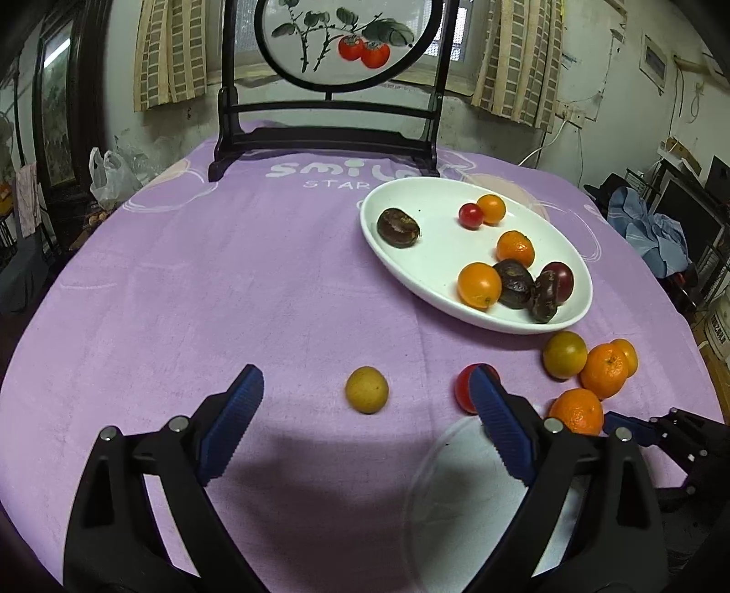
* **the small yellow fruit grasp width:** 2.6 centimeters
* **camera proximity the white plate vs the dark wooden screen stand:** the white plate
